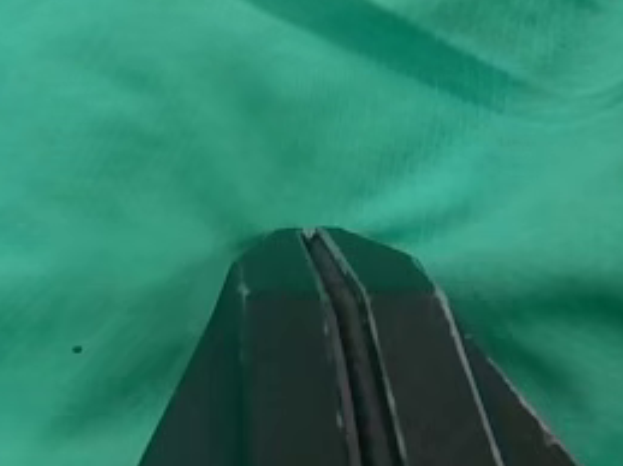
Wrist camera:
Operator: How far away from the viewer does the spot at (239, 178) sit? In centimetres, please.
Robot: 10.1 centimetres
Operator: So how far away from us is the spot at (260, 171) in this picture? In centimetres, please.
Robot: 10.2 centimetres
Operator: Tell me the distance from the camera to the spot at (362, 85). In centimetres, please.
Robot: 10.8 centimetres
